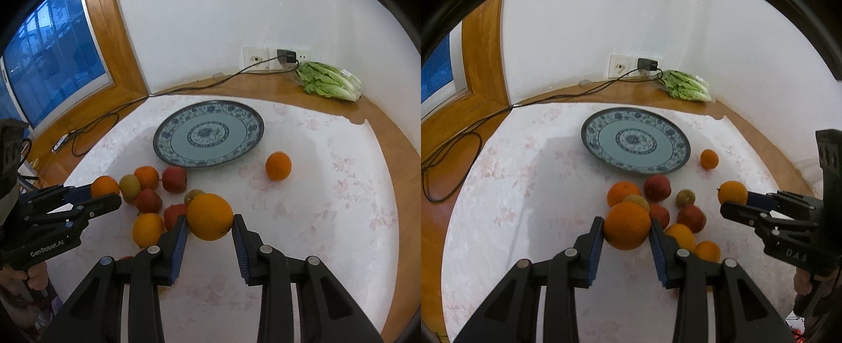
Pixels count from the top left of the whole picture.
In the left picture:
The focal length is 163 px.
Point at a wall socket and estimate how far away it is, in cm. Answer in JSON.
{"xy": [303, 55], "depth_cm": 39.3}
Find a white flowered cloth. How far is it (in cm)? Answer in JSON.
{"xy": [329, 200], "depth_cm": 15.3}
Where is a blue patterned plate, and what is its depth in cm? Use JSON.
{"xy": [163, 148], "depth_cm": 24.2}
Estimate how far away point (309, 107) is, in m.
0.29
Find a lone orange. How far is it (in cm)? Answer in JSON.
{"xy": [278, 165], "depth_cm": 17.1}
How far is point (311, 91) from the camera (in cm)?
32.4
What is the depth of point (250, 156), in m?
0.22
